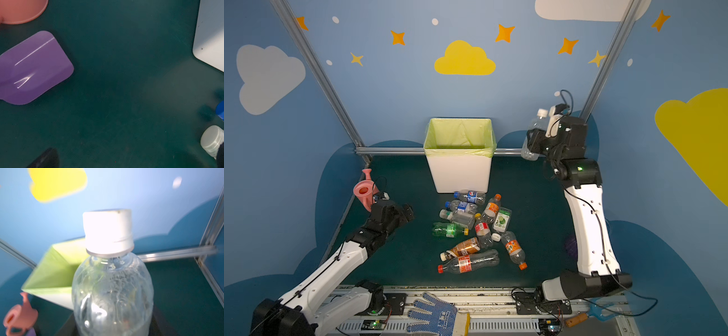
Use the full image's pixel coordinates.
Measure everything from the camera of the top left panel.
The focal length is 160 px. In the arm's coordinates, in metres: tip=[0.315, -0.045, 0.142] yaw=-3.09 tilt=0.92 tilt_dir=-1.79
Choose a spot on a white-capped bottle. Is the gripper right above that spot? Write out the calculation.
White-capped bottle: pixel (213, 139)
Where the gripper would land: (101, 143)
Gap right in the image: about 0.156 m
Gap up in the image: about 0.001 m
Image right, in the arm's axes = (cos(yaw), sin(yaw)) = (cos(-3.09), sin(-3.09)) = (-0.999, -0.052)
Image up, in the arm's axes = (-sin(yaw), cos(yaw)) = (0.052, -0.999)
Move = gap right * image right + gap up * image up = 0.156 * (-0.999, -0.052) + 0.001 * (0.052, -0.999) = (-0.156, -0.009) m
Goal = tip + move = (0.315, -0.045) + (-0.156, -0.009) = (0.159, -0.054) m
Length of the move = sqrt((-0.156)^2 + (-0.009)^2) = 0.156 m
Lined up (within 0.02 m)? 0.156 >= 0.02, so no
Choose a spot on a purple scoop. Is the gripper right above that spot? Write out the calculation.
Purple scoop: pixel (30, 68)
Where the gripper would land: (101, 143)
Gap right in the image: about -0.096 m
Gap up in the image: about 0.081 m
Image right, in the arm's axes = (cos(yaw), sin(yaw)) = (cos(-3.09), sin(-3.09)) = (-0.999, -0.052)
Image up, in the arm's axes = (-sin(yaw), cos(yaw)) = (0.052, -0.999)
Move = gap right * image right + gap up * image up = -0.096 * (-0.999, -0.052) + 0.081 * (0.052, -0.999) = (0.100, -0.076) m
Goal = tip + move = (0.315, -0.045) + (0.100, -0.076) = (0.415, -0.121) m
Length of the move = sqrt(0.100^2 + (-0.076)^2) = 0.126 m
Lined up (within 0.02 m)? 0.126 >= 0.02, so no
